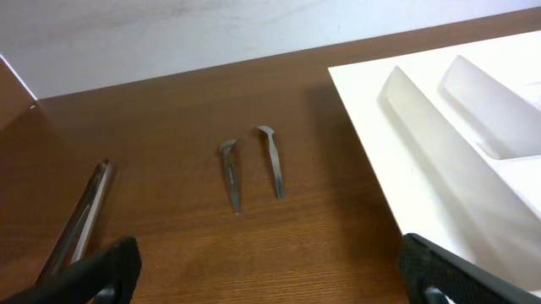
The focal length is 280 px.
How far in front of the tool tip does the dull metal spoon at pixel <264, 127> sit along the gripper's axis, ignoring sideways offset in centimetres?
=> Around 29.4 centimetres to go.
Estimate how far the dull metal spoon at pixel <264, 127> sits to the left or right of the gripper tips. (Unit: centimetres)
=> Roughly 1.1 centimetres to the left for the dull metal spoon at pixel <264, 127>.
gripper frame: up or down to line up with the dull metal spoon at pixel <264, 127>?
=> In the tool frame, pointing straight at the dull metal spoon at pixel <264, 127> requires the gripper to move down.
